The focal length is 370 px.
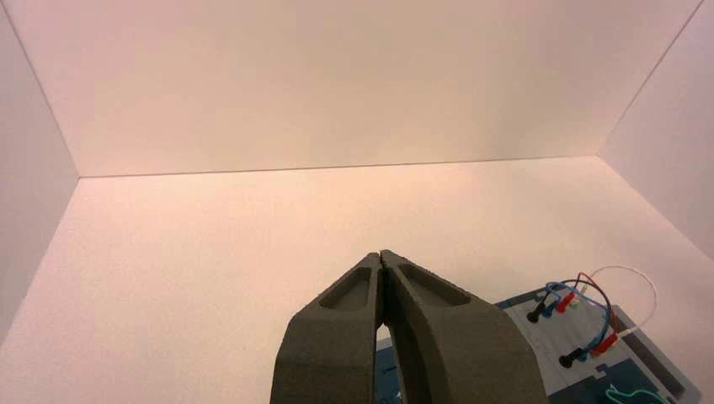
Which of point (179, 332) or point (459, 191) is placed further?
point (459, 191)

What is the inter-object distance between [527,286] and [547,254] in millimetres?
93

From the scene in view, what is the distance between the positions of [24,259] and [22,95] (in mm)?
217

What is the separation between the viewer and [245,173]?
2.243 feet

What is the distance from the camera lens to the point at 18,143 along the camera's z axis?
467 millimetres

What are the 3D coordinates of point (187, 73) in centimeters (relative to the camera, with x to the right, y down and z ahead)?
(-25.2, -19.4, 54.2)

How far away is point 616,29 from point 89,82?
88.2cm

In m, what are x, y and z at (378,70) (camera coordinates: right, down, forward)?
(0.038, -0.221, 0.607)

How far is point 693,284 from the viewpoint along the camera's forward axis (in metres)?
0.618

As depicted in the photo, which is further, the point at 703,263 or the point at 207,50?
the point at 703,263

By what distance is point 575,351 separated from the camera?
15.86 inches

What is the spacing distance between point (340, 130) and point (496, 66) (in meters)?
0.304

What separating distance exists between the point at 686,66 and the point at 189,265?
956mm

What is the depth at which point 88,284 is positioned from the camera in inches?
19.05

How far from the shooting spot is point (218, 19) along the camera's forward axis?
0.501 meters

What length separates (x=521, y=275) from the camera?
23.08 inches

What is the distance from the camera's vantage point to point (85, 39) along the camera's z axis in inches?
18.98

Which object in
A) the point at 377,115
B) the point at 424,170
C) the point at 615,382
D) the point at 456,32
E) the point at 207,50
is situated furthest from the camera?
the point at 424,170

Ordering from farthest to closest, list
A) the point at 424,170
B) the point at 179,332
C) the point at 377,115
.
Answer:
the point at 424,170
the point at 377,115
the point at 179,332

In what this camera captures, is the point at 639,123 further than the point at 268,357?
Yes

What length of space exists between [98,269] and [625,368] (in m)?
0.671

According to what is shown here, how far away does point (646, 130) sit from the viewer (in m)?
0.771

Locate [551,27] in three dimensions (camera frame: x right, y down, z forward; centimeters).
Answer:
(33.9, -30.4, 62.5)
